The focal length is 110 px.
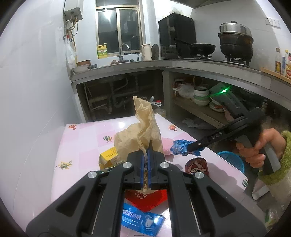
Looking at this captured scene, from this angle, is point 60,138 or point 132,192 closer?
point 132,192

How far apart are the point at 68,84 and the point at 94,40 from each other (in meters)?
0.947

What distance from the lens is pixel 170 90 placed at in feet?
3.832

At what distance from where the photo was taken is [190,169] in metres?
0.238

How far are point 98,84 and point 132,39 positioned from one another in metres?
0.972

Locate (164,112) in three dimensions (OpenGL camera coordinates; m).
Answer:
(0.201, 0.042, -1.270)

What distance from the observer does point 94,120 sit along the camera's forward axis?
1642 millimetres

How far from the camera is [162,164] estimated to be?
3.22 inches

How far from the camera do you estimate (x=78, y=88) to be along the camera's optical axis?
1109 mm

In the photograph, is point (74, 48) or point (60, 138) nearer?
point (60, 138)

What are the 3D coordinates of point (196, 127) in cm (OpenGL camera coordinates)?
(60.7, -14.0, -124.8)

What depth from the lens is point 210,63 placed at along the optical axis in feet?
1.823

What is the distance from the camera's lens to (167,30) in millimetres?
1169

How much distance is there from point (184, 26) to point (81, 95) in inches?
61.76

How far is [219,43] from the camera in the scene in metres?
0.841

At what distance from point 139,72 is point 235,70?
123.9 cm

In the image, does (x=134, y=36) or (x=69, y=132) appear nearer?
(x=69, y=132)
